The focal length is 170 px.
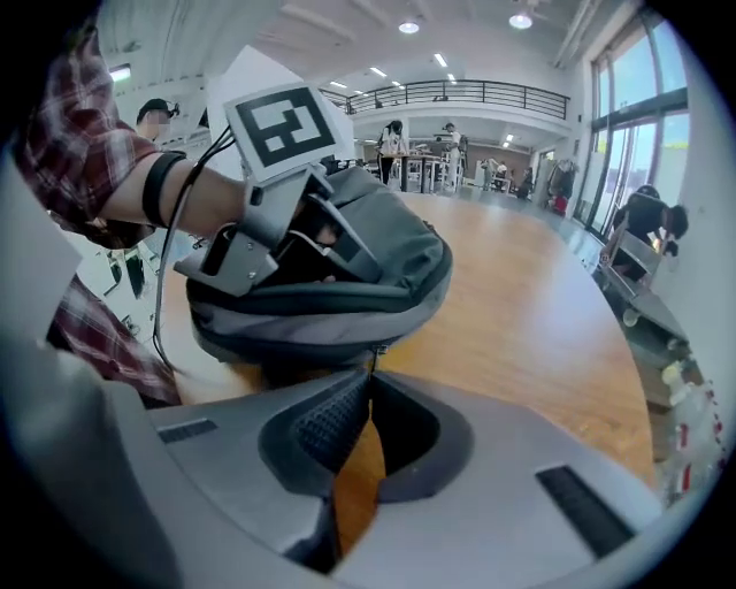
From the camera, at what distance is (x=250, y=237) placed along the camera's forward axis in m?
0.104

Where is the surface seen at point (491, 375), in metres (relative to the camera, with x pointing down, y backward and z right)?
(0.088, -0.143, 0.120)

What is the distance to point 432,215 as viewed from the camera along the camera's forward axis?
21.03 inches

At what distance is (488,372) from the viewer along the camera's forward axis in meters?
0.146

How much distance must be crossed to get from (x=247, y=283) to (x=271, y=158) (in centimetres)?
9.1

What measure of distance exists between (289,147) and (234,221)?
0.065 metres

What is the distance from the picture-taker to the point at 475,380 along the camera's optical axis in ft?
0.469

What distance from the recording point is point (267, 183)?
0.290 feet

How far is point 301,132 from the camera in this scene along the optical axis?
8.7 cm

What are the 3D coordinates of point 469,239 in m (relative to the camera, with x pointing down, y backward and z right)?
(-0.117, -0.380, 0.237)

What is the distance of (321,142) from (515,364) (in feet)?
0.872

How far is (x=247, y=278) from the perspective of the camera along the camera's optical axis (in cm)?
11.6

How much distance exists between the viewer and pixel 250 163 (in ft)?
0.256

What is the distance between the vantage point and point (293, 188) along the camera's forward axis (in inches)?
3.97

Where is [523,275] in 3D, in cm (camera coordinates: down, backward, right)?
(-2.3, -26.0, 28.0)

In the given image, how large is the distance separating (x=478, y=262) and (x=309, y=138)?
0.325 m

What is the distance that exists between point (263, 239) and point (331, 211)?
5.7 cm
